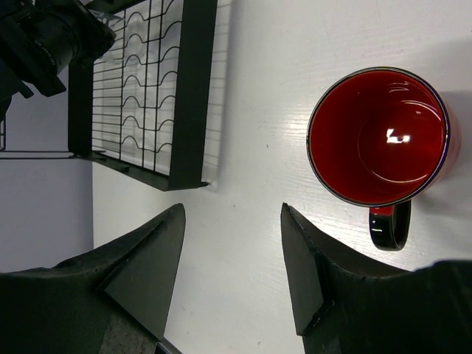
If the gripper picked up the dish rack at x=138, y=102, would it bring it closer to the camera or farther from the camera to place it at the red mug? Closer
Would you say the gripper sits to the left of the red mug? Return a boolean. True
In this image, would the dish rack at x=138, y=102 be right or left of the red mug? Left
